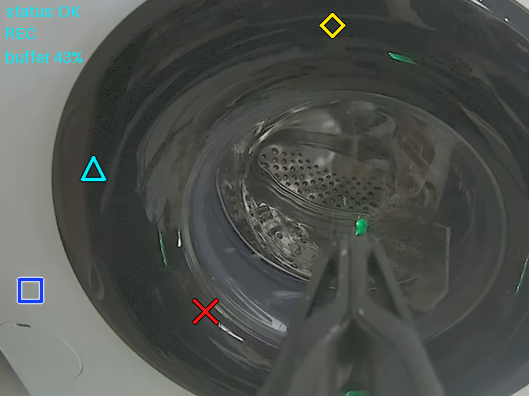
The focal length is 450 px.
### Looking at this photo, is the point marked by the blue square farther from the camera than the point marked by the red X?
Yes.

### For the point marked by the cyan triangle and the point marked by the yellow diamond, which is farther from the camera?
The point marked by the cyan triangle.

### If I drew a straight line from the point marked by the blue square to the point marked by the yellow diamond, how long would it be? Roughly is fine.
49 cm.

